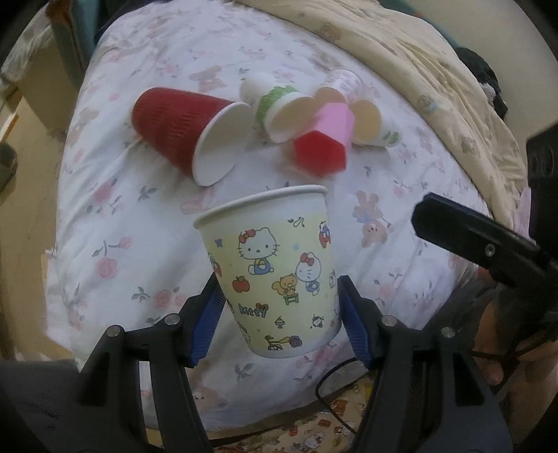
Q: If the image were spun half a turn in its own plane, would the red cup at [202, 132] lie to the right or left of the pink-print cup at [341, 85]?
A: right
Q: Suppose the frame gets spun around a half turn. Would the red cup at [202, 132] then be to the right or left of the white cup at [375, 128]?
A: right
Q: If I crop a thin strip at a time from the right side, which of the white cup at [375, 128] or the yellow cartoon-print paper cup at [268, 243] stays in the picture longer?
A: the yellow cartoon-print paper cup
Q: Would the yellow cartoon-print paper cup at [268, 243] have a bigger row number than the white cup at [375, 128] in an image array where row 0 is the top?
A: yes
